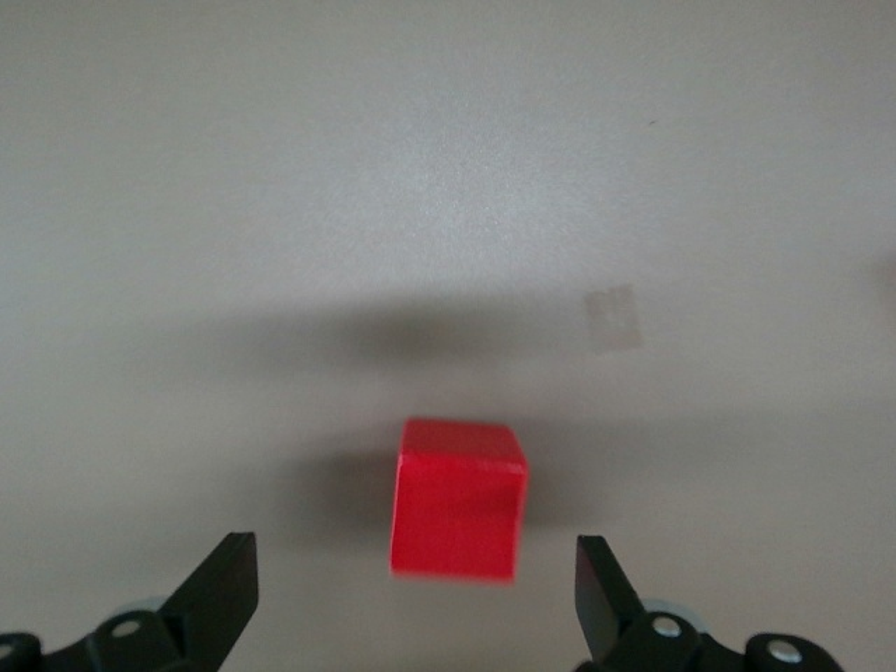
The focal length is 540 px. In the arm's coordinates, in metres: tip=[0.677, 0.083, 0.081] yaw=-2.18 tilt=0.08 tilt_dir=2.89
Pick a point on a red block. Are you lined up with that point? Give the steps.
Red block: at (462, 469)
Spot straight below the gripper: (421, 492)
Error right in the image: about 0.016 m
Error up in the image: about 0.009 m
Image right, in the arm's axes = (cos(yaw), sin(yaw)) = (cos(-2.18), sin(-2.18)) = (-0.572, -0.820)
Image up, in the arm's axes = (-sin(yaw), cos(yaw)) = (0.820, -0.572)
Move = error right * image right + error up * image up = 0.016 * (-0.572, -0.820) + 0.009 * (0.820, -0.572) = (-0.002, -0.018) m
New position = tip + move = (0.677, 0.083) + (-0.002, -0.018) = (0.675, 0.065) m
Distance to move = sqrt((-0.002)^2 + (-0.018)^2) = 0.018 m
Lined up (within 0.02 m)? 0.018 < 0.02, so yes
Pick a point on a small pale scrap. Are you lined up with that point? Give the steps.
Small pale scrap: at (611, 311)
Spot straight below the gripper: (421, 492)
Error right in the image: about 0.087 m
Error up in the image: about 0.061 m
Image right, in the arm's axes = (cos(yaw), sin(yaw)) = (cos(-2.18), sin(-2.18)) = (-0.572, -0.820)
Image up, in the arm's axes = (-sin(yaw), cos(yaw)) = (0.820, -0.572)
Move = error right * image right + error up * image up = 0.087 * (-0.572, -0.820) + 0.061 * (0.820, -0.572) = (0.000, -0.106) m
New position = tip + move = (0.677, 0.083) + (0.000, -0.106) = (0.677, -0.023) m
Distance to move = sqrt(0.000^2 + (-0.106)^2) = 0.106 m
Lined up (within 0.02 m)? 0.106 >= 0.02, so no
